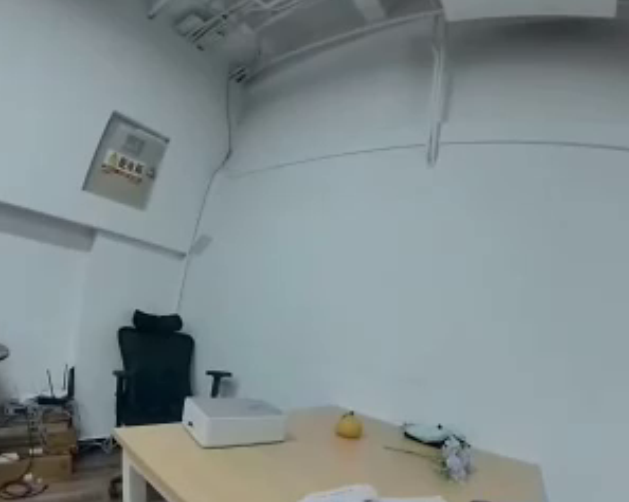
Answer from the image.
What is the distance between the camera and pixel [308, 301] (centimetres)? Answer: 174.8 centimetres
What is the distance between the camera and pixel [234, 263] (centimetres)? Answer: 227.4 centimetres
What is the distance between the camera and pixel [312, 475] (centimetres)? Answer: 65.1 centimetres
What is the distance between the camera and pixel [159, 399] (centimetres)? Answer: 197.2 centimetres
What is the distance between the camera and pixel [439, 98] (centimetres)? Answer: 164.7 centimetres
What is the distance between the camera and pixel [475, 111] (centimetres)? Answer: 153.0 centimetres
